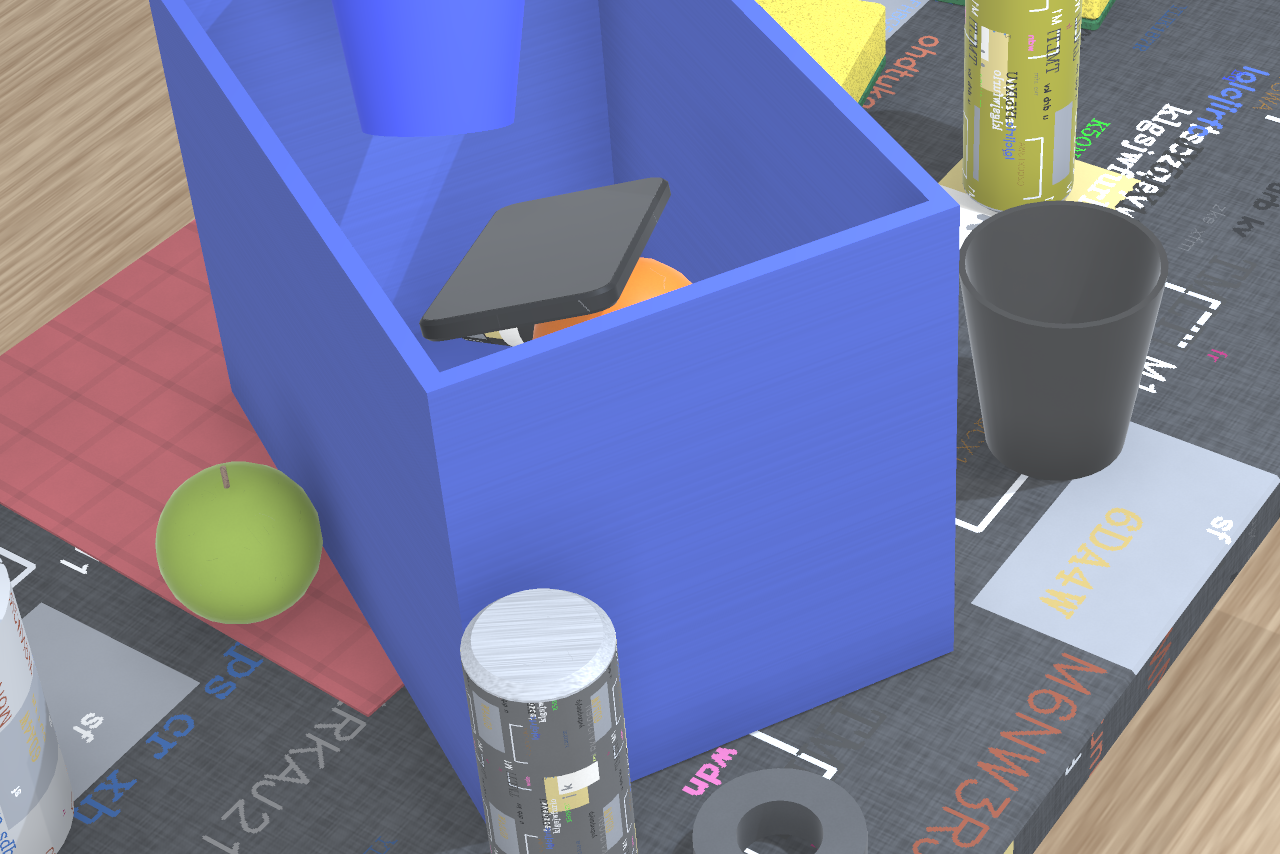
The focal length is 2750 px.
Input: What's the z-distance of the phone seen at (x=548, y=260) from the camera? No need to be exact.
Output: About 1.03 m.
Input: Is the point at (x=498, y=454) nearer the camera than the cup seen at (x=1056, y=370) is? Answer yes or no.
Output: Yes.
Input: From the viewpoint of this shot, is the point at (x=58, y=761) under 3 m away? Answer yes or no.
Output: Yes.
